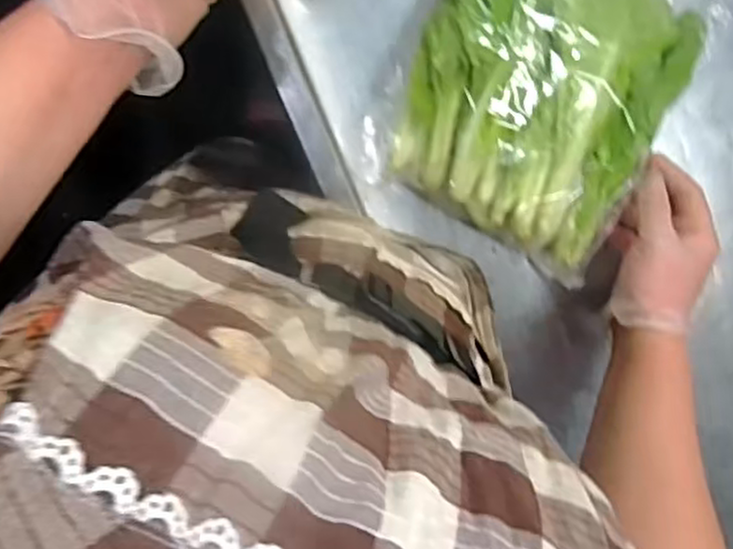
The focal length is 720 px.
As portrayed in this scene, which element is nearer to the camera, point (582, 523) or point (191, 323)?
point (191, 323)

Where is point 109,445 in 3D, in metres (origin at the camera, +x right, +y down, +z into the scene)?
(-0.063, 0.042, 0.188)

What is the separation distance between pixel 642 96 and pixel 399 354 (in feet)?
1.03

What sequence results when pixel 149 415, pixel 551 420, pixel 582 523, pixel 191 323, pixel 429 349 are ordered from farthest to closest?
1. pixel 551 420
2. pixel 429 349
3. pixel 582 523
4. pixel 191 323
5. pixel 149 415

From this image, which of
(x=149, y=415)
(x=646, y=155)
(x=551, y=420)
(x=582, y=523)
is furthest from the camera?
(x=551, y=420)

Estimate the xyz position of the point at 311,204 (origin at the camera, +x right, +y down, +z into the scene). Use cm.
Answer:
(-3.6, -4.7, 48.0)

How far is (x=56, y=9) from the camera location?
370mm

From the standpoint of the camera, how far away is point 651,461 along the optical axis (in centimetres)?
46.4

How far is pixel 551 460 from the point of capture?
301mm

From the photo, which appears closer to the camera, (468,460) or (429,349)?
(468,460)

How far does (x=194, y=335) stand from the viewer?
0.22 m

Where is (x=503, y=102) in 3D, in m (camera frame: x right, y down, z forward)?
(0.100, -0.125, 0.507)

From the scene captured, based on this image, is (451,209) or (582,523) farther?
(451,209)

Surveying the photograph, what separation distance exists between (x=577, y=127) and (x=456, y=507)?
0.35m

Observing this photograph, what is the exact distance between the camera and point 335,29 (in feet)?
1.79

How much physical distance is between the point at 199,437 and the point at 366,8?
434mm

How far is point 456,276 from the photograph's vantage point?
1.646 ft

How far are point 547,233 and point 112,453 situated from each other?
419 mm

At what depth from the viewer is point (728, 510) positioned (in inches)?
24.60

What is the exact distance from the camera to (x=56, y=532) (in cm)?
17.1

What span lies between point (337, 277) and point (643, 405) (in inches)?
9.46

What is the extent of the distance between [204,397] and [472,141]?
0.36m

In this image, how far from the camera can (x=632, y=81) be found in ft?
1.67
